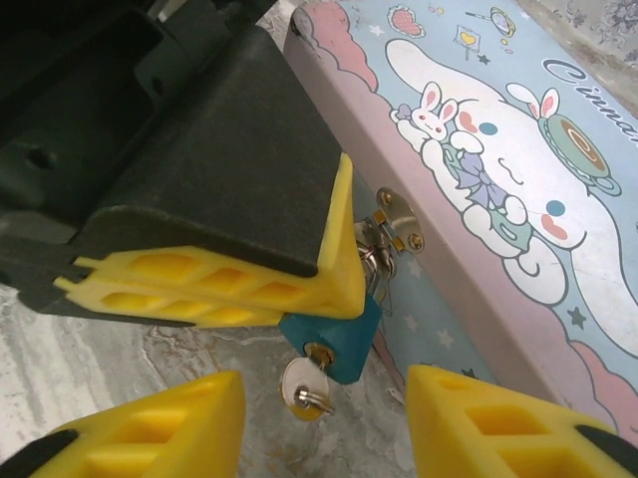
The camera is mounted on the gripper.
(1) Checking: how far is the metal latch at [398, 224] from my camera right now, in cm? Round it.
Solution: 12
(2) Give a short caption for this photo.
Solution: Gripper at a cartoon box's padlock
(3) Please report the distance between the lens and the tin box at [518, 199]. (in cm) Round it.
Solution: 12
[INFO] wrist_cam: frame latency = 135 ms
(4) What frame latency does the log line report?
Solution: The log line reports a frame latency of 135 ms.
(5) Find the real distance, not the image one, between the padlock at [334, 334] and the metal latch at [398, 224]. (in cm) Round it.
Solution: 4
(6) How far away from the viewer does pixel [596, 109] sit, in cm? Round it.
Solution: 16
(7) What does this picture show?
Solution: A black and yellow gripper is at a teal padlock with keys, next to a pastel box decorated with a white long-eared cartoon character.
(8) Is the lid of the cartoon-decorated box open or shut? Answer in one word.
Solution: Shut
